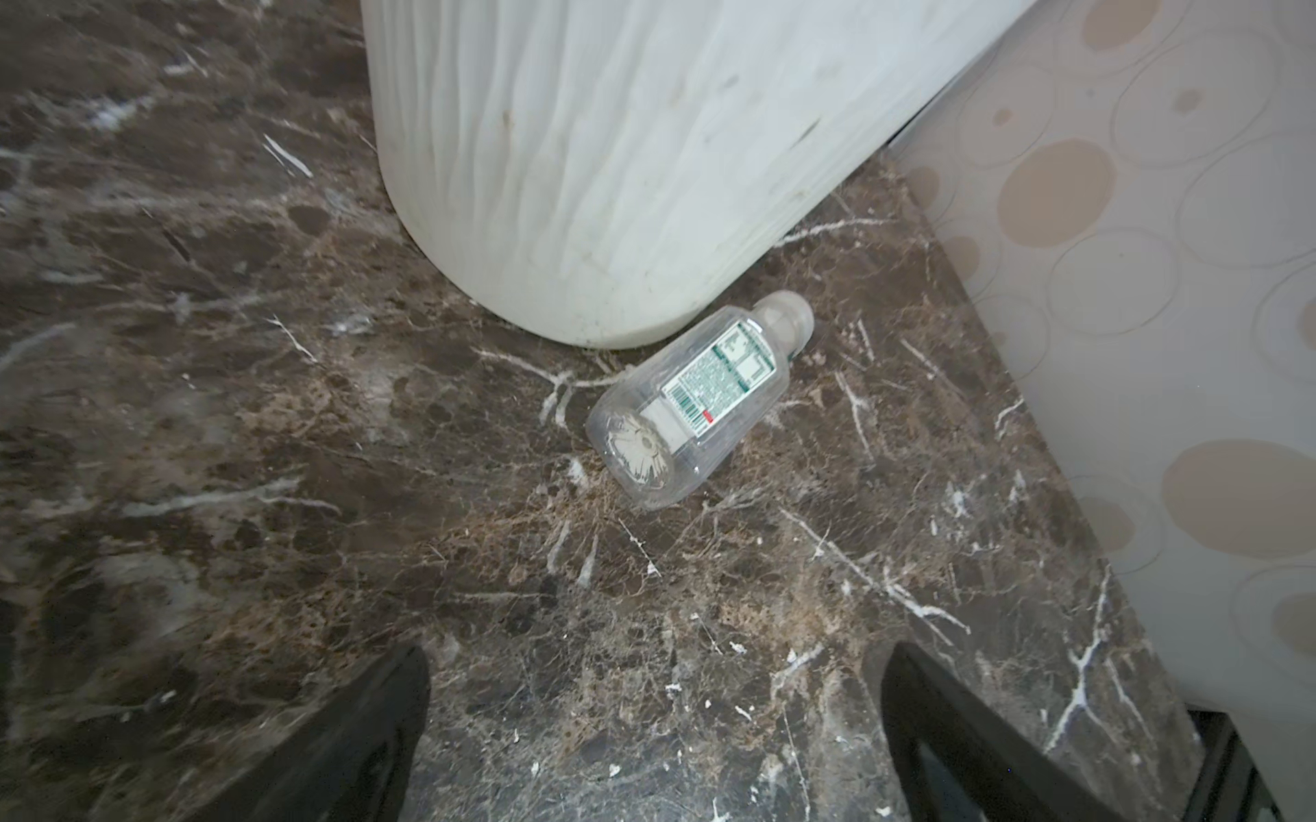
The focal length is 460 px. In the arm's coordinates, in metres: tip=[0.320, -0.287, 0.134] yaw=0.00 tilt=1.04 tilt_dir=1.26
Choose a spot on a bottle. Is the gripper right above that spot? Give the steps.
Bottle: pixel (701, 398)
Spot straight below the gripper: (512, 679)
Error right in the picture ≈ 0.055 m
Error up in the picture ≈ 0.103 m
Picture right, in the arm's axes = (cos(yaw), sin(yaw)) = (cos(0.00), sin(0.00)) = (1.000, 0.000)
Picture up, in the arm's axes = (-sin(yaw), cos(yaw)) = (0.000, 1.000)
Move = error right × picture right + error up × picture up = 0.055 × (1.000, 0.000) + 0.103 × (0.000, 1.000) = (0.055, 0.103) m
Target = tip + move = (0.320, -0.287) + (0.055, 0.103) = (0.375, -0.184) m
Length of the move = √(0.055² + 0.103²) = 0.117 m
Lined up (within 0.02 m)? 0.117 ≥ 0.02, so no
